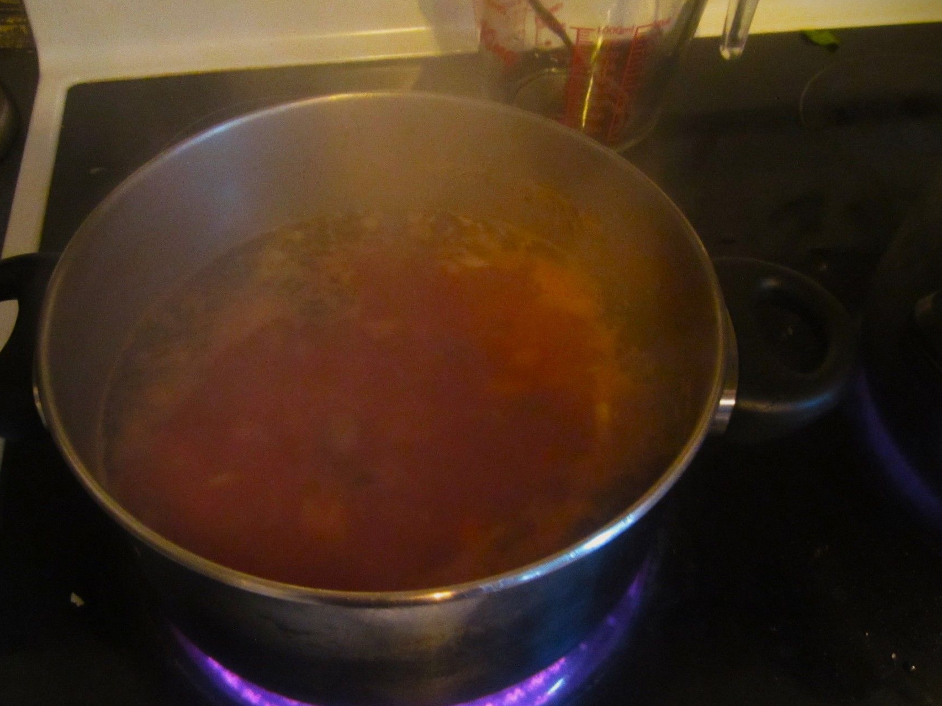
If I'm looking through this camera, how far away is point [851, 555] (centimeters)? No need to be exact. 45
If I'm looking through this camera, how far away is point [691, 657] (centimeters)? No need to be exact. 42
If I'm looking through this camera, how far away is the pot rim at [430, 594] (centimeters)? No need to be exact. 32
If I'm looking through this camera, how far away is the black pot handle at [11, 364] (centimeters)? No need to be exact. 42
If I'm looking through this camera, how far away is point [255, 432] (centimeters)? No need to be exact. 49
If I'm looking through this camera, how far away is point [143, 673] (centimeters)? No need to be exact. 43
